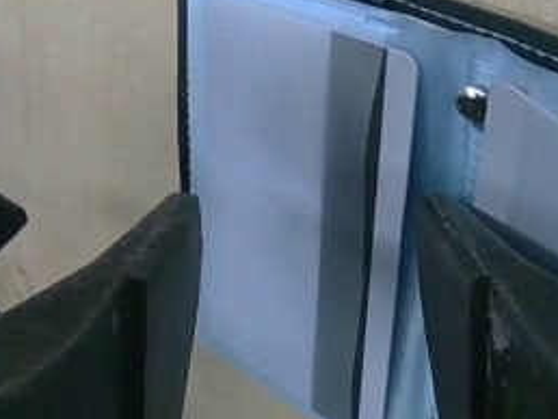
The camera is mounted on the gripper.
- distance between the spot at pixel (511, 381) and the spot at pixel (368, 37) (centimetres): 7.1
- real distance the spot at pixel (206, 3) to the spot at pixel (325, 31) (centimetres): 3.7
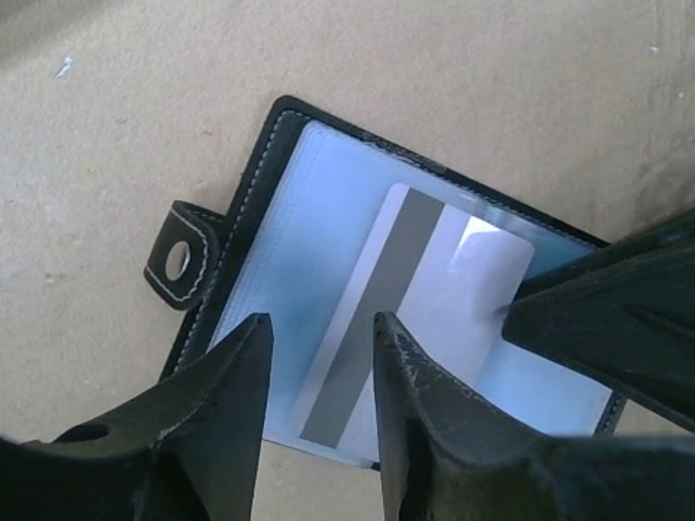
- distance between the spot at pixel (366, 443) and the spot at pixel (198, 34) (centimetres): 13.8
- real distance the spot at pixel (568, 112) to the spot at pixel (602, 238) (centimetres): 4.8
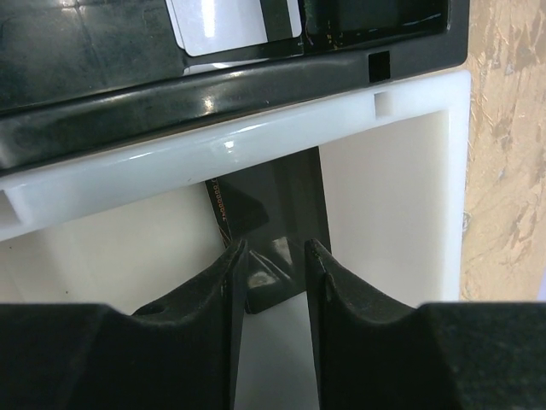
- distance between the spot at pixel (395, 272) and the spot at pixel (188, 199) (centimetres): 9.5
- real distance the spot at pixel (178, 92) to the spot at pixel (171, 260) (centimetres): 10.5
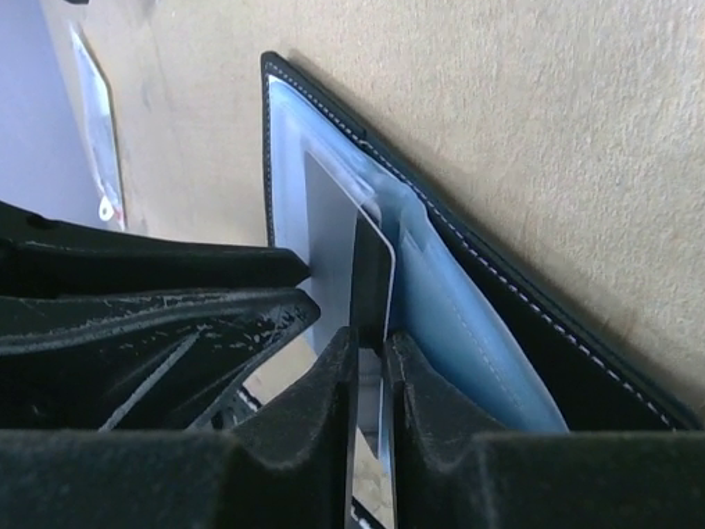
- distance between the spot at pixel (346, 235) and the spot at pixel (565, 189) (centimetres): 6.6
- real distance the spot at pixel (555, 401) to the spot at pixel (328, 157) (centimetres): 8.4
